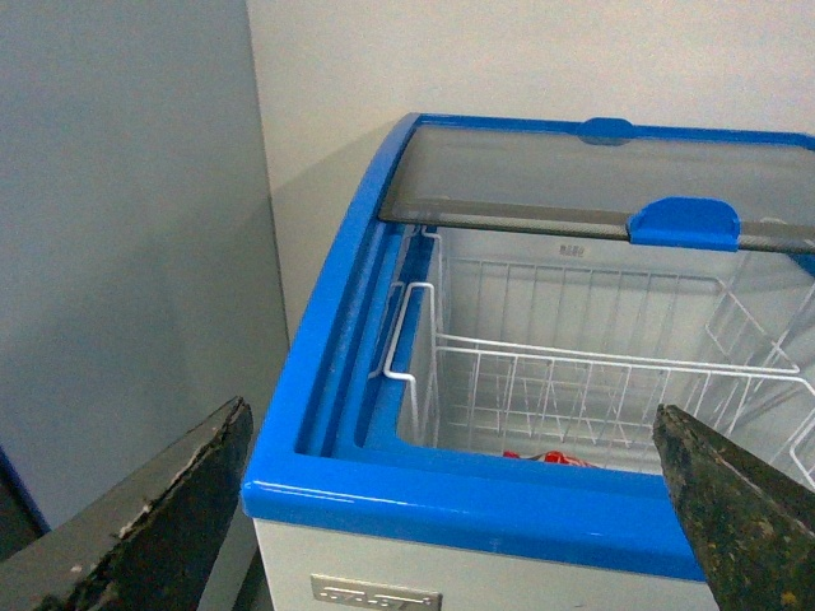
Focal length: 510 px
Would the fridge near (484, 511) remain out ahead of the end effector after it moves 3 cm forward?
Yep.
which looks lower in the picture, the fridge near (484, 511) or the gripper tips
The fridge near (484, 511).
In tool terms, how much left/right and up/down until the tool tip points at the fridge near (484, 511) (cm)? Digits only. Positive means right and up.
[2.5, -11.6]
